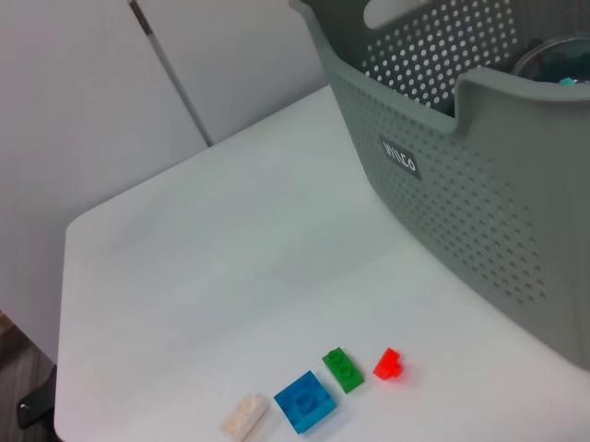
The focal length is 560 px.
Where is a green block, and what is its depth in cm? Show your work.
Location: (343, 369)
Edge pixels: (334, 376), (353, 362)
Size in pixels = sqrt((353 - 334)**2 + (376 - 362)**2) = 24 px
True size ~ 1.6 cm
Distance from the camera = focal length * true size / size in pixels = 560 * 1.6 / 24 = 37.3 cm
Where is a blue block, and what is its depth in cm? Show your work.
Location: (305, 401)
Edge pixels: (286, 416), (325, 388)
Size in pixels = sqrt((325 - 286)**2 + (416 - 388)**2) = 48 px
True size ~ 3.2 cm
Distance from the camera = focal length * true size / size in pixels = 560 * 3.2 / 48 = 37.3 cm
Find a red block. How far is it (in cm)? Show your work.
Location: (388, 365)
Edge pixels: (382, 380), (399, 353)
Size in pixels = sqrt((399 - 382)**2 + (380 - 353)**2) = 32 px
True size ~ 2.1 cm
Distance from the camera = focal length * true size / size in pixels = 560 * 2.1 / 32 = 36.8 cm
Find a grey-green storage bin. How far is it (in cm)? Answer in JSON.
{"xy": [460, 183], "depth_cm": 31.7}
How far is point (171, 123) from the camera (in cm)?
75.6
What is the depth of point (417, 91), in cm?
55.3
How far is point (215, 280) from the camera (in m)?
0.54
